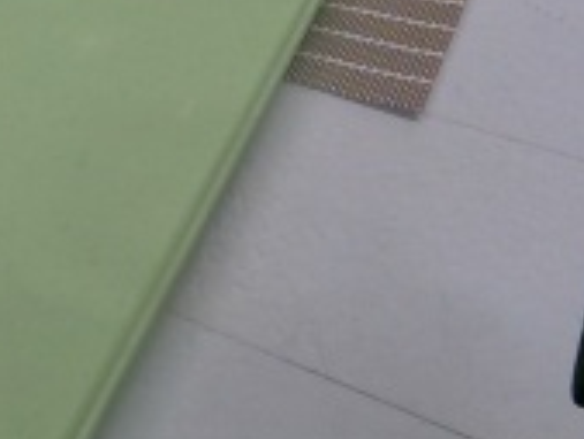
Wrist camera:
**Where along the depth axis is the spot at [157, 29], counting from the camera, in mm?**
252 millimeters

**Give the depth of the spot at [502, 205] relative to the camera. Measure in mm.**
227 millimeters

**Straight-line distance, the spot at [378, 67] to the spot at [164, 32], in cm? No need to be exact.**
7 centimeters

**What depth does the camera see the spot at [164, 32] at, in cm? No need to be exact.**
25 centimeters

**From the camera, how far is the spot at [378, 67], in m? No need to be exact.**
0.25 meters

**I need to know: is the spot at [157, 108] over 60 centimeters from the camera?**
no

